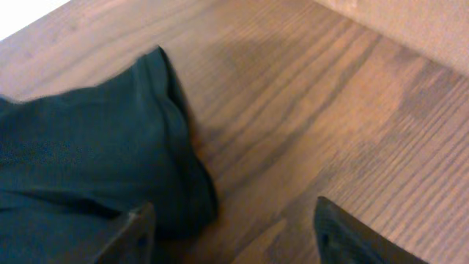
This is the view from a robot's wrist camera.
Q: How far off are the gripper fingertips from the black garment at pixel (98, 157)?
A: Approximately 118 millimeters.
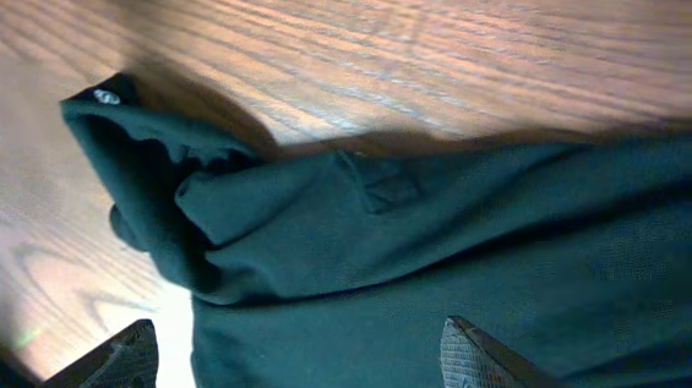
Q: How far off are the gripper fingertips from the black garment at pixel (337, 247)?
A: Approximately 130 millimeters.
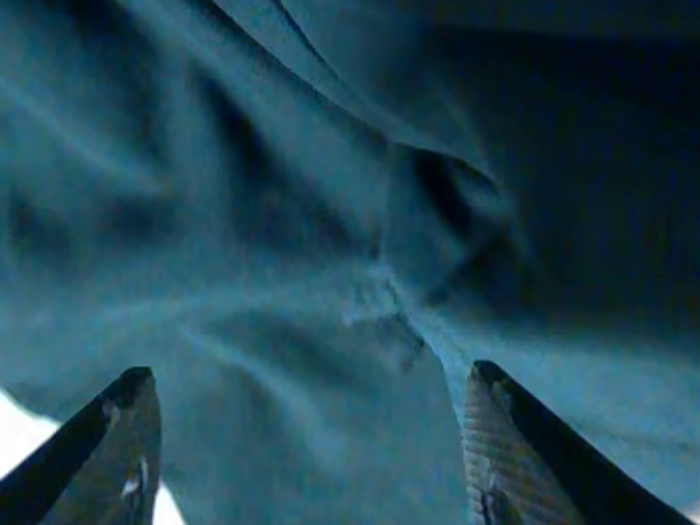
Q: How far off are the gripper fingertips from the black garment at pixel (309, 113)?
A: Approximately 71 millimeters.
